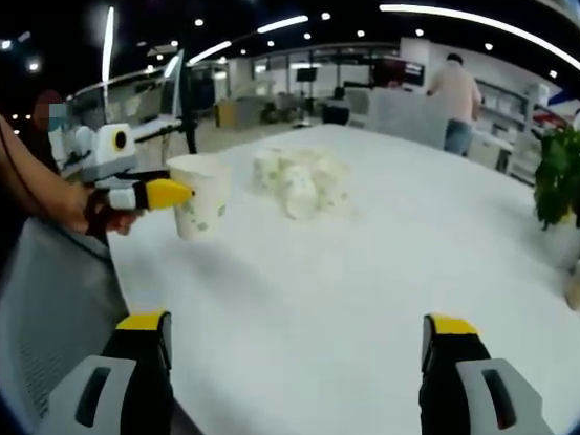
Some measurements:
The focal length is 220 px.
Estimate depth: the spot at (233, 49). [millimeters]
4599mm
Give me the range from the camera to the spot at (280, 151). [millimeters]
463mm
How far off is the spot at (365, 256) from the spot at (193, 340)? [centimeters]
25.2cm
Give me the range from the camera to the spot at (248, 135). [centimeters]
452.3cm
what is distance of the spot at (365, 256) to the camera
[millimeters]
306mm
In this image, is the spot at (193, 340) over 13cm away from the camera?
yes
